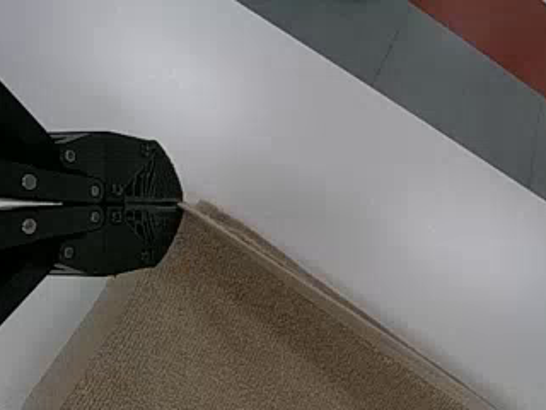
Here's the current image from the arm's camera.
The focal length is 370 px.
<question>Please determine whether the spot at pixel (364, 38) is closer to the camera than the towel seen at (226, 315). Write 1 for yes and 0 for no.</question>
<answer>0</answer>
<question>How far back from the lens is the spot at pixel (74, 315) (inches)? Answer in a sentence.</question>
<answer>Measured from the camera, the spot at pixel (74, 315) is 8.8 in away.</answer>
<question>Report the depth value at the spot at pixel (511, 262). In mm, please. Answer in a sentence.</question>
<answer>Relative to the camera, the spot at pixel (511, 262) sits at a depth of 319 mm.</answer>
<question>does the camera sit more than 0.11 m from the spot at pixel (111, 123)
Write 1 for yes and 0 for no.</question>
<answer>1</answer>
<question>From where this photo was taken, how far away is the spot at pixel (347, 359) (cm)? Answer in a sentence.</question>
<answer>Seen from the camera, the spot at pixel (347, 359) lies at a depth of 25.0 cm.</answer>
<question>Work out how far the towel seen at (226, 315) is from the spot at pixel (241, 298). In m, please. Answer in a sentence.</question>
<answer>The 3D distance between the towel seen at (226, 315) and the spot at pixel (241, 298) comes to 0.014 m.</answer>
